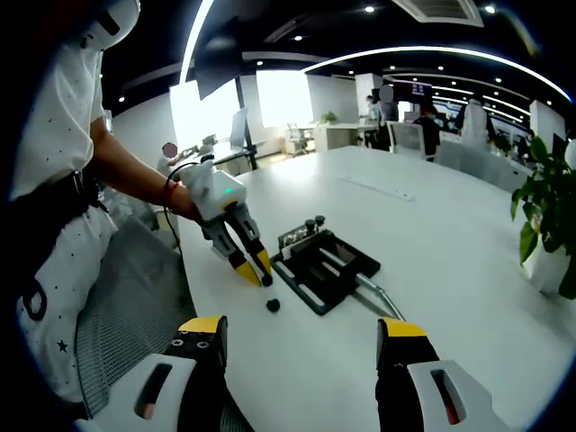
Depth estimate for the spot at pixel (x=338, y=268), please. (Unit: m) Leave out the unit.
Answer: 0.273
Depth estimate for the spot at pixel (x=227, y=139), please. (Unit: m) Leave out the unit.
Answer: 3.867
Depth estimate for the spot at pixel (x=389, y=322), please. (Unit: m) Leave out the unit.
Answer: 0.129
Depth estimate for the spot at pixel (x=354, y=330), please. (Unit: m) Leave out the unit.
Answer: 0.216
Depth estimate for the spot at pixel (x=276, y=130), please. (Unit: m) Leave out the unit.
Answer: 4.423
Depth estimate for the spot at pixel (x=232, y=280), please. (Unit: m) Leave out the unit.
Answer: 0.319
